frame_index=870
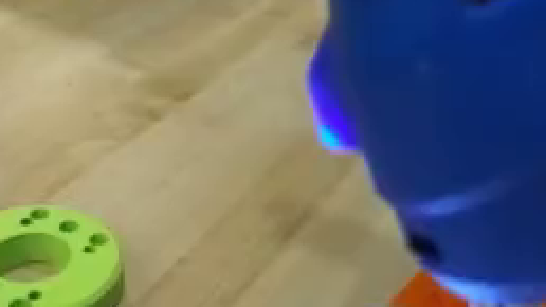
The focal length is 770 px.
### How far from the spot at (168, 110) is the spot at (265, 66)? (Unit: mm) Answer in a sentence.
The Euclidean distance from the spot at (265, 66) to the spot at (168, 110) measures 108 millimetres.

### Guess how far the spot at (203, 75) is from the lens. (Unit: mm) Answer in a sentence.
The spot at (203, 75) appears at a camera distance of 610 millimetres.

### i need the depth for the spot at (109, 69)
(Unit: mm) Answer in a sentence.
Measured from the camera, the spot at (109, 69) is 605 millimetres away.

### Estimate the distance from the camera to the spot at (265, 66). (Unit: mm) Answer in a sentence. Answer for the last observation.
The picture puts the spot at (265, 66) at a depth of 634 millimetres.

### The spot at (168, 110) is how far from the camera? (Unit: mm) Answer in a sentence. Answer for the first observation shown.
In camera coordinates, the spot at (168, 110) has a depth of 562 millimetres.

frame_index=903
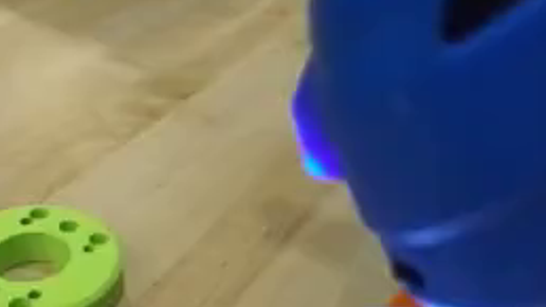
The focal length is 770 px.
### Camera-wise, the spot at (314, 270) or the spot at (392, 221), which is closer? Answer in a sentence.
Comparing how far the spot at (314, 270) and the spot at (392, 221) are from the camera, the nearer is the spot at (392, 221).

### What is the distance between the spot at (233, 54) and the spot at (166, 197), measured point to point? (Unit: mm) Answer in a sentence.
The distance of the spot at (233, 54) from the spot at (166, 197) is about 207 millimetres.

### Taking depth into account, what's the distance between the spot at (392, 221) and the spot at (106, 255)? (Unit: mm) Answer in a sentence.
Measured in 3D, the distance from the spot at (392, 221) to the spot at (106, 255) is 289 millimetres.

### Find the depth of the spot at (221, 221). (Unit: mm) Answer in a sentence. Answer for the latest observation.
The distance from the camera to the spot at (221, 221) is 458 millimetres.

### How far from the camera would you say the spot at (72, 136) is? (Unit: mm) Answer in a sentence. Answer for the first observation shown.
The spot at (72, 136) lies at roughly 521 millimetres from the camera.

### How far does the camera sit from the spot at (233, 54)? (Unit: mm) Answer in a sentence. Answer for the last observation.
The distance from the camera to the spot at (233, 54) comes out to 646 millimetres.

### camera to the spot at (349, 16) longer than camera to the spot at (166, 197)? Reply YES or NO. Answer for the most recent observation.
NO

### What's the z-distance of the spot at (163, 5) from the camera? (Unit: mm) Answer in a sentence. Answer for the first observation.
The spot at (163, 5) has a depth from the camera of 715 millimetres.

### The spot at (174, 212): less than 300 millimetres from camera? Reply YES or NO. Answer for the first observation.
NO

